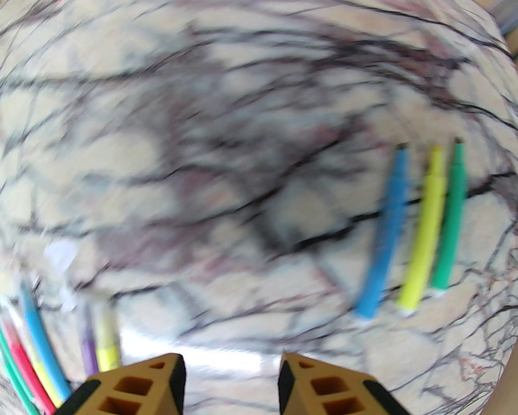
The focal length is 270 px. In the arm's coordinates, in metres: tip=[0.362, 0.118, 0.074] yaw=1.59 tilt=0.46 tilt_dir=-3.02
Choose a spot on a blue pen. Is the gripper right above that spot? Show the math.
Blue pen: at (393, 215)
Going straight down, the gripper lands at: (243, 287)
Gap right in the image ≈ 0.095 m
Gap up in the image ≈ 0.043 m
Image right, in the arm's axes = (cos(yaw), sin(yaw)) = (cos(1.59), sin(1.59)) = (-0.019, 1.000)
Image up, in the arm's axes = (-sin(yaw), cos(yaw)) = (-1.000, -0.019)
Move = gap right · image right + gap up · image up = 0.095 · (-0.019, 1.000) + 0.043 · (-1.000, -0.019) = (-0.045, 0.094) m
Target = tip + move = (0.362, 0.118) + (-0.045, 0.094) = (0.317, 0.212) m
Length of the move = √((-0.045)² + 0.094²) = 0.104 m
Lined up (within 0.02 m)? 0.104 ≥ 0.02, so no
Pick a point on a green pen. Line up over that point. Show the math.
Green pen: at (450, 232)
Going straight down, the gripper lands at: (243, 287)
Gap right in the image ≈ 0.150 m
Gap up in the image ≈ 0.030 m
Image right, in the arm's axes = (cos(yaw), sin(yaw)) = (cos(1.59), sin(1.59)) = (-0.019, 1.000)
Image up, in the arm's axes = (-sin(yaw), cos(yaw)) = (-1.000, -0.019)
Move = gap right · image right + gap up · image up = 0.150 · (-0.019, 1.000) + 0.030 · (-1.000, -0.019) = (-0.033, 0.149) m
Target = tip + move = (0.362, 0.118) + (-0.033, 0.149) = (0.329, 0.267) m
Length of the move = √((-0.033)² + 0.149²) = 0.153 m
Lined up already (within 0.02 m)? 0.153 ≥ 0.02, so no
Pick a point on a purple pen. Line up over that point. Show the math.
Purple pen: at (87, 336)
Going straight down, the gripper lands at: (243, 287)
Gap right in the image ≈ -0.121 m
Gap up in the image ≈ -0.050 m
Image right, in the arm's axes = (cos(yaw), sin(yaw)) = (cos(1.59), sin(1.59)) = (-0.019, 1.000)
Image up, in the arm's axes = (-sin(yaw), cos(yaw)) = (-1.000, -0.019)
Move = gap right · image right + gap up · image up = -0.121 · (-0.019, 1.000) + (-0.050) · (-1.000, -0.019) = (0.052, -0.120) m
Target = tip + move = (0.362, 0.118) + (0.052, -0.120) = (0.414, -0.002) m
Length of the move = √(0.052² + (-0.120)²) = 0.131 m
Lined up already (within 0.02 m)? 0.131 ≥ 0.02, so no
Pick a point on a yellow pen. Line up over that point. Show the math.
Yellow pen: at (434, 193)
Going straight down, the gripper lands at: (243, 287)
Gap right in the image ≈ 0.131 m
Gap up in the image ≈ 0.057 m
Image right, in the arm's axes = (cos(yaw), sin(yaw)) = (cos(1.59), sin(1.59)) = (-0.019, 1.000)
Image up, in the arm's axes = (-sin(yaw), cos(yaw)) = (-1.000, -0.019)
Move = gap right · image right + gap up · image up = 0.131 · (-0.019, 1.000) + 0.057 · (-1.000, -0.019) = (-0.059, 0.130) m
Target = tip + move = (0.362, 0.118) + (-0.059, 0.130) = (0.303, 0.248) m
Length of the move = √((-0.059)² + 0.130²) = 0.143 m
Lined up already (within 0.02 m)? 0.143 ≥ 0.02, so no
